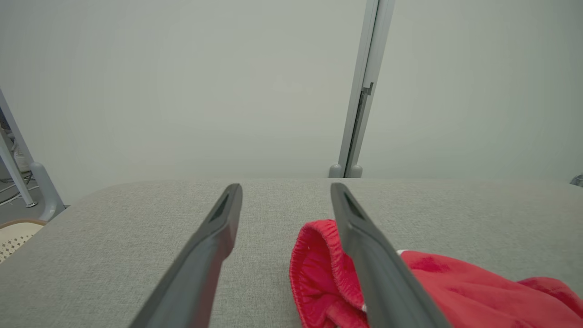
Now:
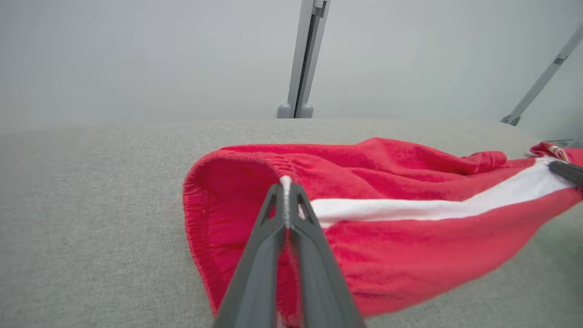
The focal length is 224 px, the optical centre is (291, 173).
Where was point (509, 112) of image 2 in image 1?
[580, 173]
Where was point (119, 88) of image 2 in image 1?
[204, 151]
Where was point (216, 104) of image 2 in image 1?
[277, 164]
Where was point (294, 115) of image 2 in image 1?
[344, 173]
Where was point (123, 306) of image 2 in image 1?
[227, 312]
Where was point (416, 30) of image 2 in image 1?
[458, 100]
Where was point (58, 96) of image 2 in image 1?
[160, 156]
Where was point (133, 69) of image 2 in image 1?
[217, 138]
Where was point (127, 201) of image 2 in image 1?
hidden
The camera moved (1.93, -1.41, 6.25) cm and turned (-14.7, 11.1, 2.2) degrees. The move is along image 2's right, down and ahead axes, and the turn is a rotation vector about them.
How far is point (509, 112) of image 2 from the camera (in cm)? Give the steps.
Match in image 1: (580, 173)
Lens distortion: too large to triangulate
Depth by eye: about 98.6 cm
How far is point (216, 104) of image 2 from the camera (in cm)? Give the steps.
Match in image 1: (277, 164)
Lens distortion: small
Without the rotation = (277, 164) rotated by (14.7, -11.1, -2.2) degrees = (229, 105)
Shift in x = 229 - 216 = 13 px
Pixels from centre = 229 - 291 = -62 px
Depth = (focal length * move right - pixels from centre * move ahead) / shift = (224 * 1.93 - (-62) * 6.25) / 13 = (432.32 - (-387.5)) / 13 = 819.82 / 13 = 63.1 cm
